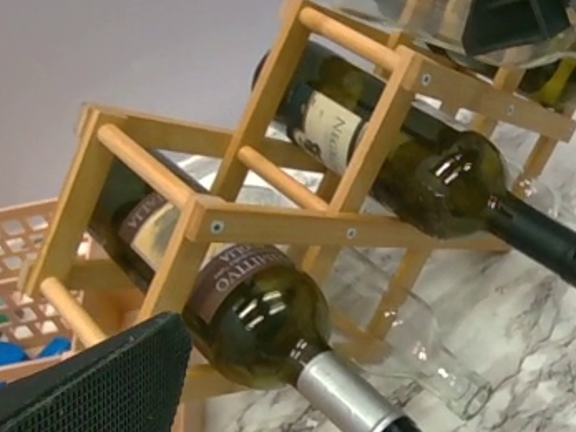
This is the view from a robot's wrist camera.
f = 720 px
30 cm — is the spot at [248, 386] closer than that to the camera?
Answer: no
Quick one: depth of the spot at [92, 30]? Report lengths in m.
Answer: ~0.656 m
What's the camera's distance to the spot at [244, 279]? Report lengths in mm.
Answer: ~401 mm
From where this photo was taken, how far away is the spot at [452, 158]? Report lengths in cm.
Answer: ~44.1 cm
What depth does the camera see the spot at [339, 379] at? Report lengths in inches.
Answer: ~14.6 in
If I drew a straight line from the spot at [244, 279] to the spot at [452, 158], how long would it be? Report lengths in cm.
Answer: ~14.9 cm
